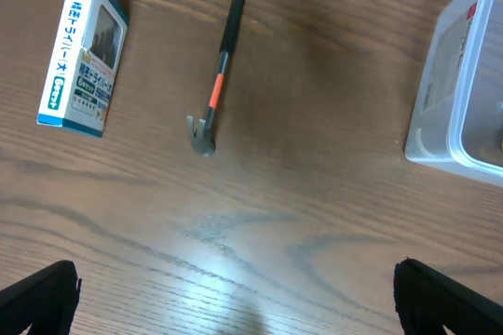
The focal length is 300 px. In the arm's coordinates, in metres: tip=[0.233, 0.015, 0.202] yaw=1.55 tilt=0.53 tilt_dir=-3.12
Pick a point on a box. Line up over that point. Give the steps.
Box: at (95, 21)
Going straight down, the gripper lands at: (247, 217)
Gap right in the image ≈ -0.135 m
Gap up in the image ≈ 0.171 m
Image right, in the arm's axes = (cos(yaw), sin(yaw)) = (cos(1.55), sin(1.55)) = (0.021, 1.000)
Image up, in the arm's axes = (-sin(yaw), cos(yaw)) = (-1.000, 0.021)
Move = gap right × image right + gap up × image up = -0.135 × (0.021, 1.000) + 0.171 × (-1.000, 0.021) = (-0.174, -0.131) m
Target = tip + move = (0.233, 0.015) + (-0.174, -0.131) = (0.059, -0.116) m
Distance to move = √((-0.174)² + (-0.131)²) = 0.218 m
Lined up to begin with (within 0.02 m)? 0.218 ≥ 0.02, so no
